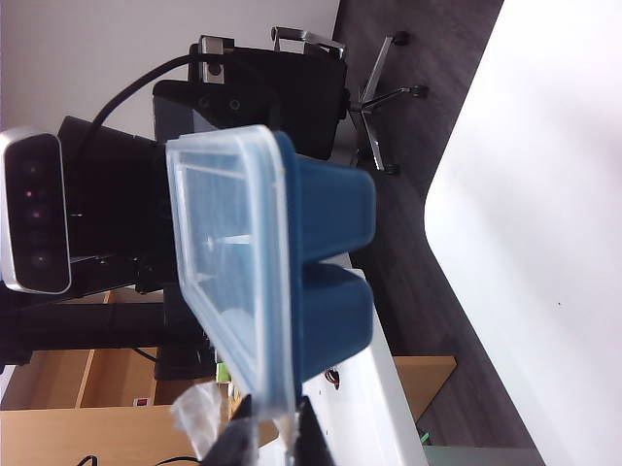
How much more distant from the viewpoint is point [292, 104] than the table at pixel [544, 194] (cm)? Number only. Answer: 161.7
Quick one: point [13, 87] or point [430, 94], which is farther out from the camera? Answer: point [13, 87]
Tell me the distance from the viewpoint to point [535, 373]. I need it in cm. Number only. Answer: 31.7
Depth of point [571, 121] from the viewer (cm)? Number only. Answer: 29.8
